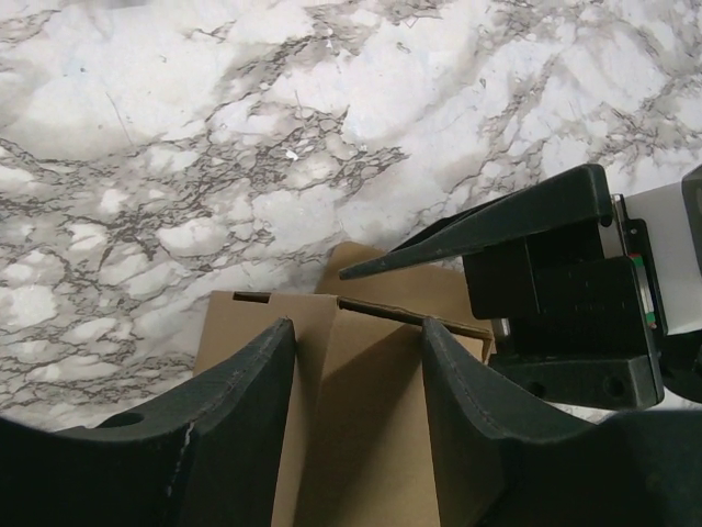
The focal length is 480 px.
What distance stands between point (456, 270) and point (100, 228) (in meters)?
0.247

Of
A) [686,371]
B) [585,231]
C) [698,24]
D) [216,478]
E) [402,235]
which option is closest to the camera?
[216,478]

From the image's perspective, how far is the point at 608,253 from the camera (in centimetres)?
19.0

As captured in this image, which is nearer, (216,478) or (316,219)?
(216,478)

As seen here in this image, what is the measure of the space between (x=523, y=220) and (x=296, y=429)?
5.02 inches

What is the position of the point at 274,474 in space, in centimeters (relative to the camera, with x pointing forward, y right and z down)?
(11.9, -1.9, 5.3)

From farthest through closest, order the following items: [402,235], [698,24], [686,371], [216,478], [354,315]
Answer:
[698,24], [402,235], [686,371], [354,315], [216,478]

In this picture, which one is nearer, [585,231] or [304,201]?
[585,231]

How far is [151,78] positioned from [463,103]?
0.760ft

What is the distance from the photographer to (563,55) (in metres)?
0.436

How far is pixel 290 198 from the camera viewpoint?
0.320 metres

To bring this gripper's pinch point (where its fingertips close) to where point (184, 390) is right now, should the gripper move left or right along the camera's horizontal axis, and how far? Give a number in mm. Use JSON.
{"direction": "left", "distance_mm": 33}

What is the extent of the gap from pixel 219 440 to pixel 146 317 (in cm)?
22.4

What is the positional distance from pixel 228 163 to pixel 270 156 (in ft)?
0.090

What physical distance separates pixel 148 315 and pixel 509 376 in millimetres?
203

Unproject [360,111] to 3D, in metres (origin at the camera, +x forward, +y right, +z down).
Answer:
(0.344, 0.007, -0.110)

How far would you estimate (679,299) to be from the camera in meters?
0.178

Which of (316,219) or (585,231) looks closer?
(585,231)

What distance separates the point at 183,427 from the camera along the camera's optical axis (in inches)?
2.70

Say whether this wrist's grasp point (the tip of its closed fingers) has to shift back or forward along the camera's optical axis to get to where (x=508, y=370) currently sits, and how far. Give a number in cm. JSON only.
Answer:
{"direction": "forward", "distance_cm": 5.7}

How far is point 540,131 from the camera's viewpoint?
42.0 cm

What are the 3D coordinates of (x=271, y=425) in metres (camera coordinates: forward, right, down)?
(0.117, -0.019, 0.039)

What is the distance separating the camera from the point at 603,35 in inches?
18.25

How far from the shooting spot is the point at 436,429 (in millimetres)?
112

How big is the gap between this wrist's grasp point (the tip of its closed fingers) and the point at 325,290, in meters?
0.179

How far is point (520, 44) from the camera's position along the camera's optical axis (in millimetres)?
414

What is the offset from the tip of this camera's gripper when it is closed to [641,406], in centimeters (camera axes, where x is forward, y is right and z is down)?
(2.3, 10.8, 3.4)
